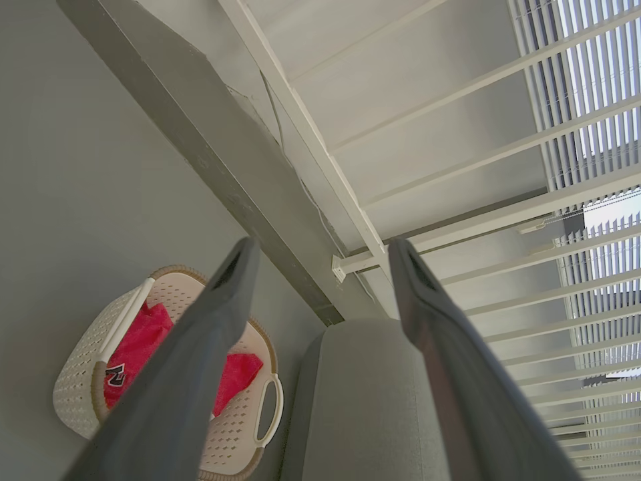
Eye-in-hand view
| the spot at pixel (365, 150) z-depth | 1065 millimetres |
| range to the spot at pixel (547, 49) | 645 millimetres |
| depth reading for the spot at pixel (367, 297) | 1317 millimetres |
